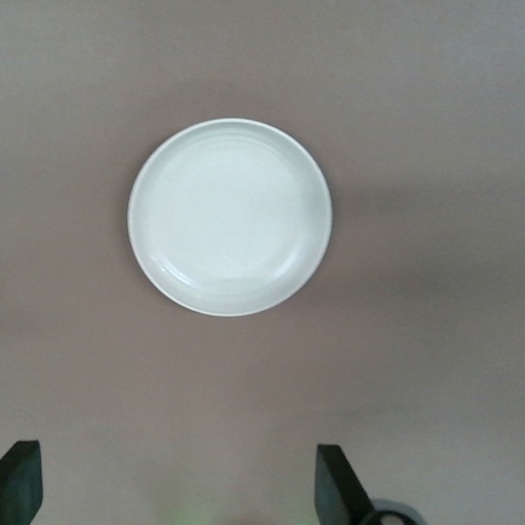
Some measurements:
[request] Is the plate located at (230, 208) less than 700 mm from where the fingers end? Return a boolean.
[reply] true
